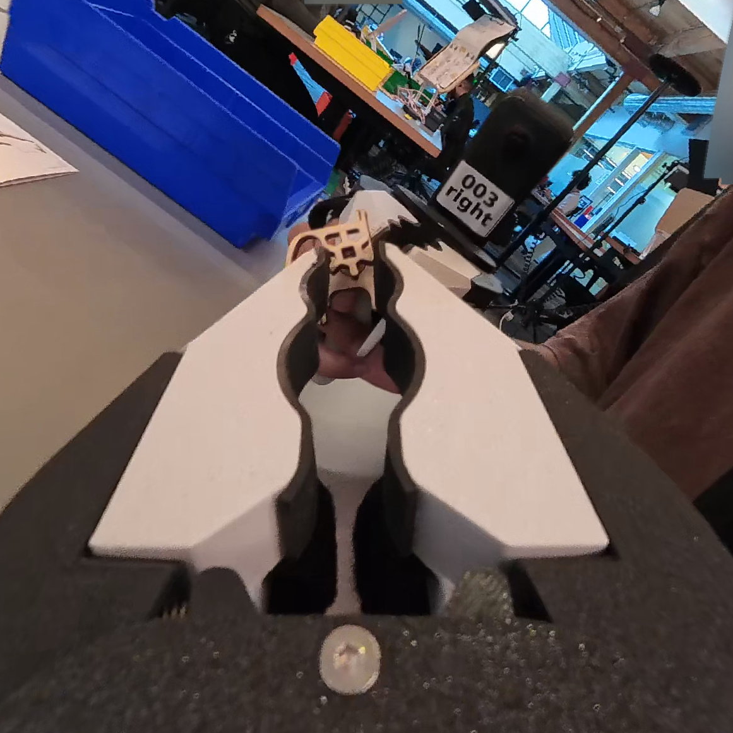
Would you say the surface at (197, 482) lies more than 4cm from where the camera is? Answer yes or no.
Yes

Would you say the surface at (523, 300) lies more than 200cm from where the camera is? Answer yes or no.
Yes

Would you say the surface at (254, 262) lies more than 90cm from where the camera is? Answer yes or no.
No

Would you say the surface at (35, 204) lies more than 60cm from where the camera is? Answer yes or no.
No

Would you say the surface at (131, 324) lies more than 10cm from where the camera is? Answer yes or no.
Yes

